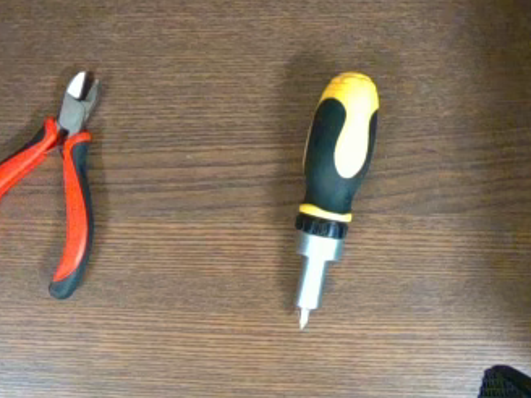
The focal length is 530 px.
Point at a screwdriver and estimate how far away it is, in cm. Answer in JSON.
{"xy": [340, 138], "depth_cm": 22.9}
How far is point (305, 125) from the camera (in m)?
0.260
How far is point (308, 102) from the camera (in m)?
0.260
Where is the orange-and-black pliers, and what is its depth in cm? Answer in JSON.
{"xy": [63, 135], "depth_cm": 25.9}
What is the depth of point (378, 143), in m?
0.258
